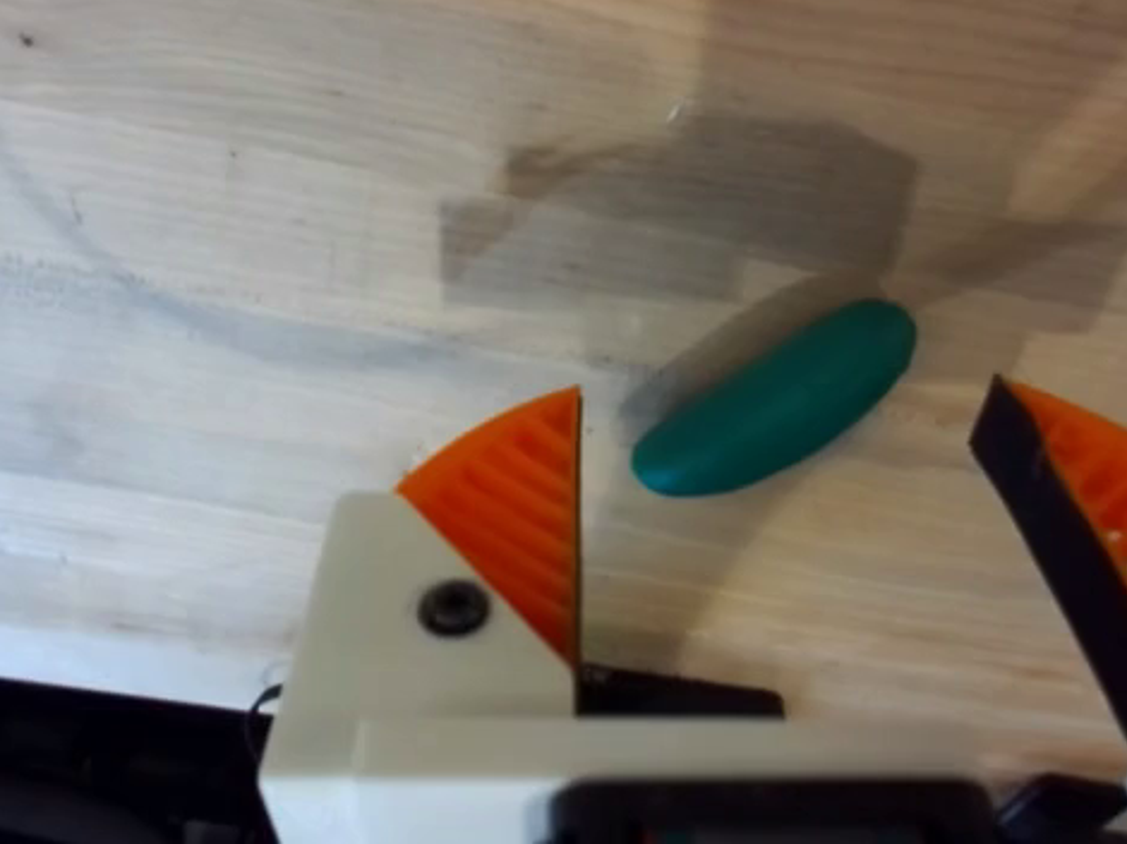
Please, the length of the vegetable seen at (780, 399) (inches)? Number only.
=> 3
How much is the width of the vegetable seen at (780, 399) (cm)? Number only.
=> 3
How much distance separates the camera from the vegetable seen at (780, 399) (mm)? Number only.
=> 244
